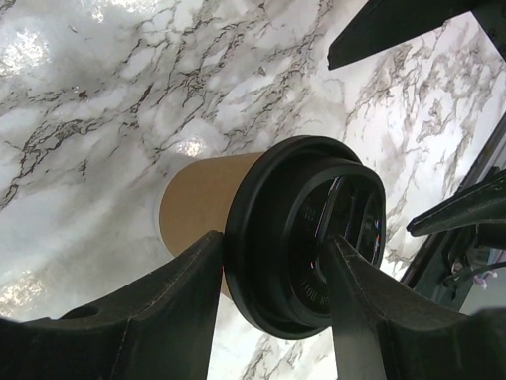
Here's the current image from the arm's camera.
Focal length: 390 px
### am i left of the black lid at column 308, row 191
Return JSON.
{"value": true}

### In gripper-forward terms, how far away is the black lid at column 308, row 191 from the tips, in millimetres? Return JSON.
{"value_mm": 12}

